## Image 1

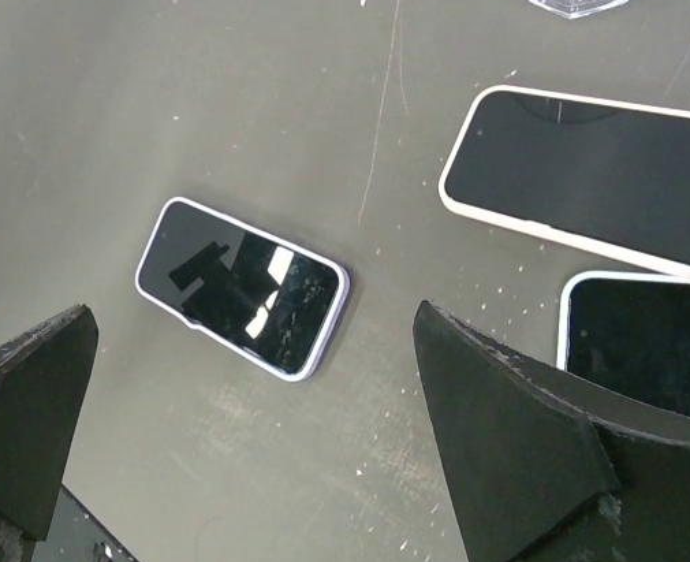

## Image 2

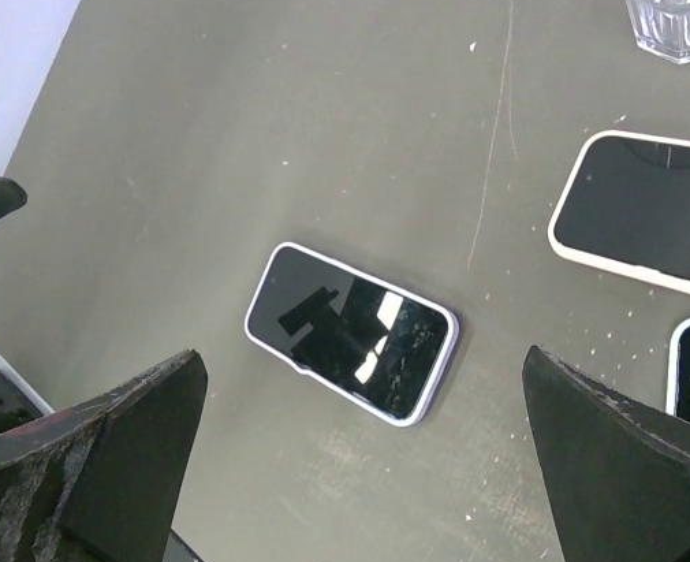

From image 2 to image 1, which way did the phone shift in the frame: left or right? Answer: Left
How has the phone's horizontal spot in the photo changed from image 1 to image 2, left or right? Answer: Right
